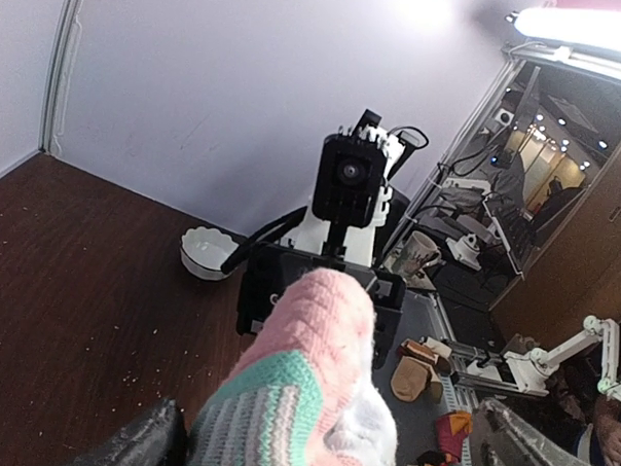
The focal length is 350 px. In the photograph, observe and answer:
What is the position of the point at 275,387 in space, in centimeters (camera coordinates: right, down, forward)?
(-0.9, 4.0, 8.3)

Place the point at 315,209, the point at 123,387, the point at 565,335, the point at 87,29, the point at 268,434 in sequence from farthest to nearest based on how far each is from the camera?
the point at 565,335
the point at 87,29
the point at 123,387
the point at 315,209
the point at 268,434

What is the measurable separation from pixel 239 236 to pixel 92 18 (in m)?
0.714

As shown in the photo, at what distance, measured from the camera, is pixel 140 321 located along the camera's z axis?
54.2cm

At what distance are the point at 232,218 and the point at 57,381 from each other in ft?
2.056

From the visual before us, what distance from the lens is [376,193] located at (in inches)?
7.38

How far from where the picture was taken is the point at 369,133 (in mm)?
179

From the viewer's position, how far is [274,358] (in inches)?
3.62

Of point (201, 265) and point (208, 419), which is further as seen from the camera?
point (201, 265)

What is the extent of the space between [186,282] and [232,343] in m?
0.162

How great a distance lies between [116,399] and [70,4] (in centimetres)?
88.2

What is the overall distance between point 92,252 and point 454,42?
90.2 cm

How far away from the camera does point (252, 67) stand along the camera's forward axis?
0.723 meters

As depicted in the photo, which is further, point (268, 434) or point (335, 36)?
point (335, 36)

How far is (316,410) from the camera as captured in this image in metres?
0.080

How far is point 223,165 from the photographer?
2.793ft

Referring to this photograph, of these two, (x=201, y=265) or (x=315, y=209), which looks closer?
(x=315, y=209)

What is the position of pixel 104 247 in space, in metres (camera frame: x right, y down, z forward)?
(-0.422, 0.027, 0.624)

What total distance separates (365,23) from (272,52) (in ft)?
0.709

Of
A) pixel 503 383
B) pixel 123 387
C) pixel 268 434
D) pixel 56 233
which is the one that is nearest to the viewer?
pixel 268 434

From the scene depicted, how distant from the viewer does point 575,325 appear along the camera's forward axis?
205.8 centimetres

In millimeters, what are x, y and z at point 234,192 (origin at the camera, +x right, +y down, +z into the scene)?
(-198, -105, 892)

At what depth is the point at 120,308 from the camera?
0.541m
